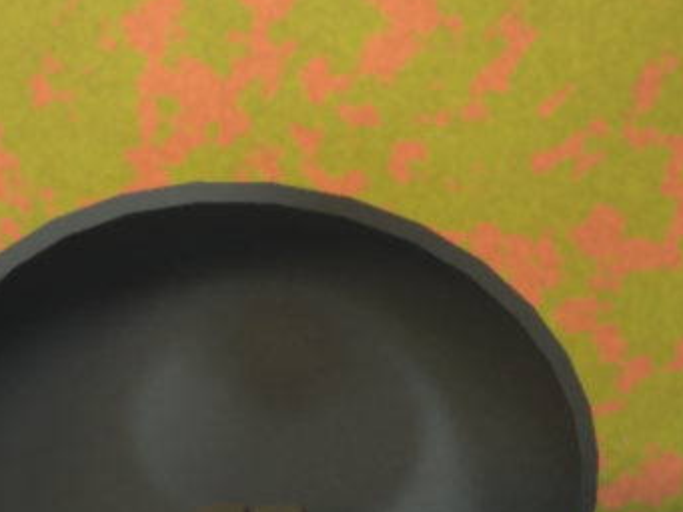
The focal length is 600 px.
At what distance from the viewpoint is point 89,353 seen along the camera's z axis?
0.119 m

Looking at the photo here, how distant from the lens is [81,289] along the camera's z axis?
10.7 cm

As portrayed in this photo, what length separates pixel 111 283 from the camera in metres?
0.109

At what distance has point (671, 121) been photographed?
114mm

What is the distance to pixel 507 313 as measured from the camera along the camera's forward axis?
0.319 ft

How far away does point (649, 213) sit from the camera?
0.120m

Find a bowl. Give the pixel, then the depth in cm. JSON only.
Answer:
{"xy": [253, 403], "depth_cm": 12.8}

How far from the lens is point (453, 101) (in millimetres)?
112

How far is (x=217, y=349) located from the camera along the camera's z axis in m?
0.123
